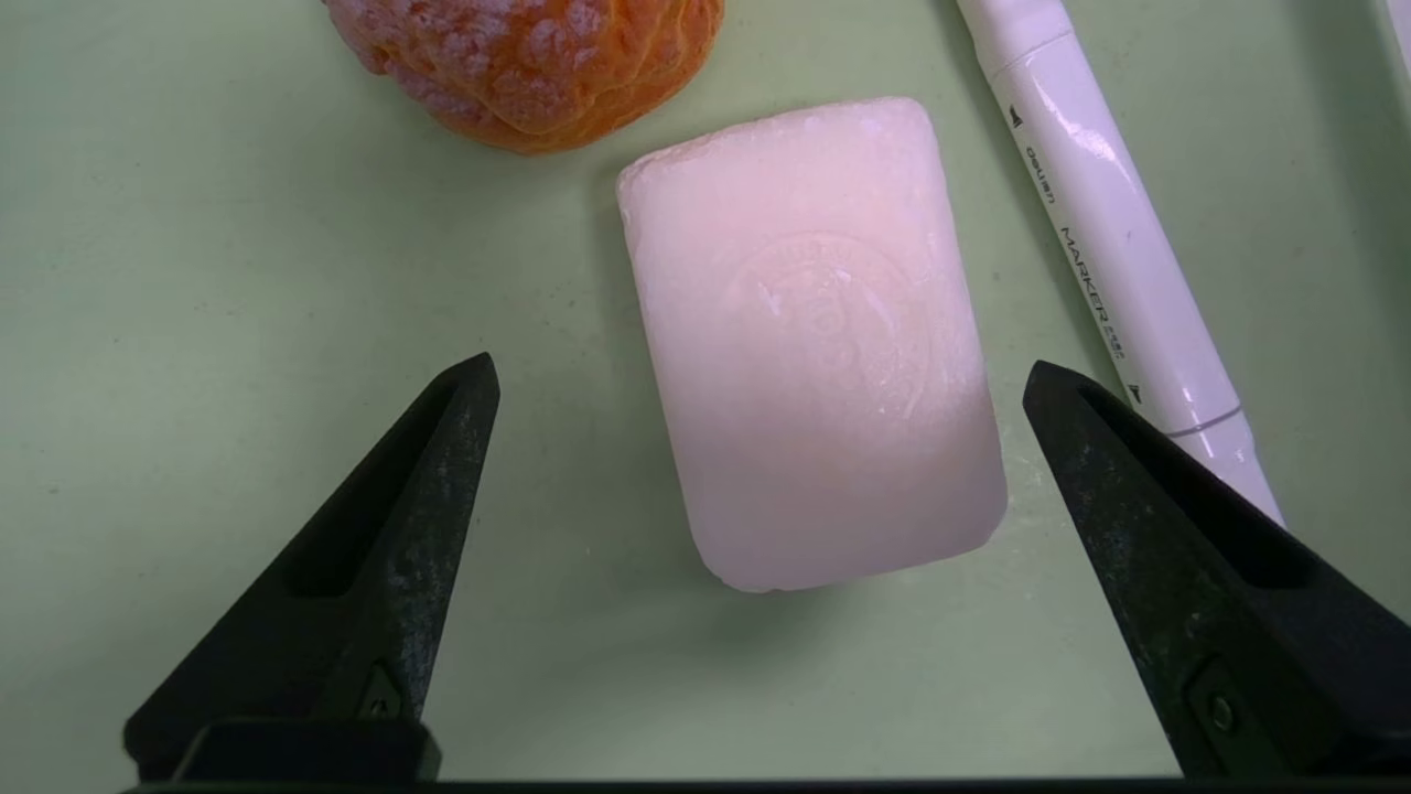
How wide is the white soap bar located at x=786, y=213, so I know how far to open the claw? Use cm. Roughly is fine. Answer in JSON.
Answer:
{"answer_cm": 6}
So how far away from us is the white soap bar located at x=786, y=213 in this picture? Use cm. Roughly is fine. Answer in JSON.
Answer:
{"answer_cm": 13}
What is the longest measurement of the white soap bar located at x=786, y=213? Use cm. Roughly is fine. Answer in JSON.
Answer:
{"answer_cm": 8}
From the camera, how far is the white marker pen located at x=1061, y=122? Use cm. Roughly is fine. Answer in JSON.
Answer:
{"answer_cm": 14}
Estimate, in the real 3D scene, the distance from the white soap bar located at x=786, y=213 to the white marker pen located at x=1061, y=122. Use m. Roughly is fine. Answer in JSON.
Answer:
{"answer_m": 0.06}
